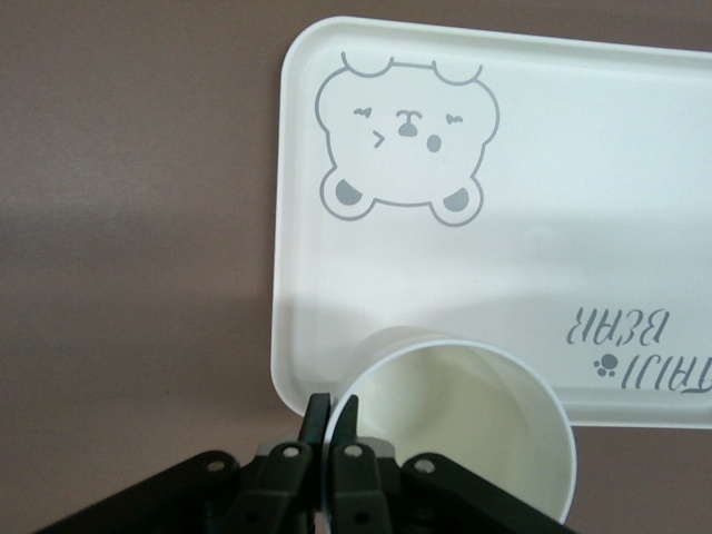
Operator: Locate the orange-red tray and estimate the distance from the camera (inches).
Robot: Not in view.
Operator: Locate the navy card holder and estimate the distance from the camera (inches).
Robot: Not found.
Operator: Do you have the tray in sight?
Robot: Yes.
